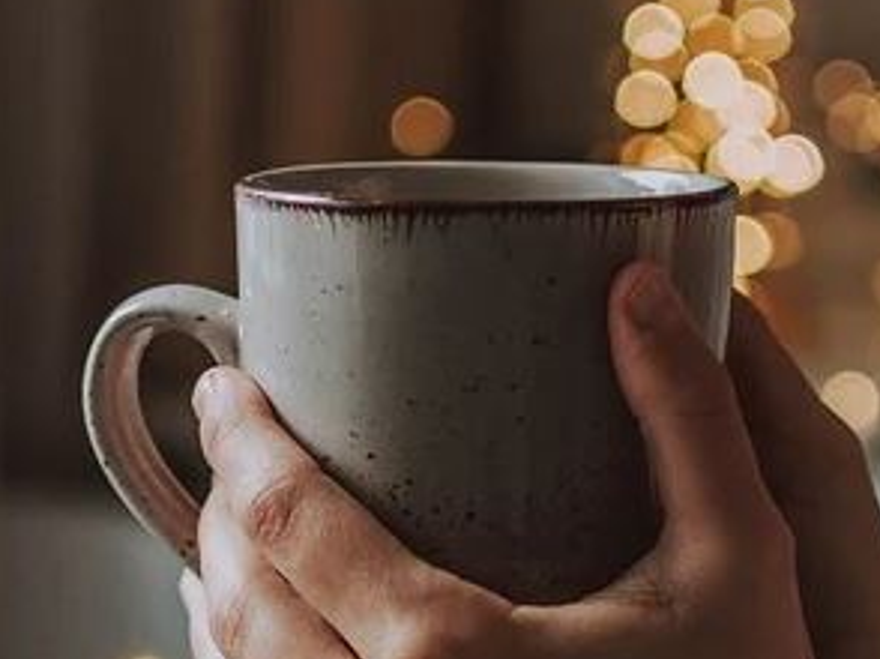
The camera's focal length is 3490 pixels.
| distance camera to the speckled mug at 438,354 | 24 inches |
| real length of the speckled mug at 438,354 | 4 inches |
